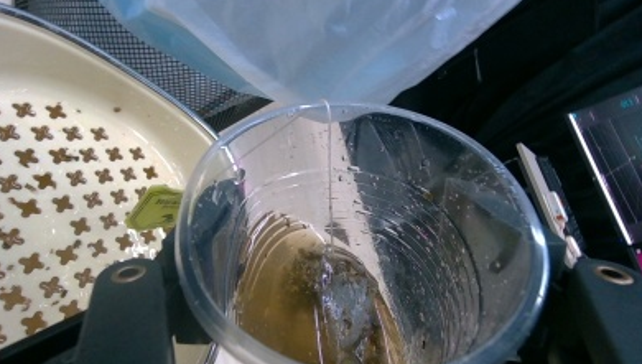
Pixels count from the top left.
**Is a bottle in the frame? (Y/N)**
N.

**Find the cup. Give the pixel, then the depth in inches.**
(359,186), 5.9 in

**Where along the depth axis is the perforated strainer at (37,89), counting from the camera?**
5.7 in.

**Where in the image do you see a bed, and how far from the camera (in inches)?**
Not found.

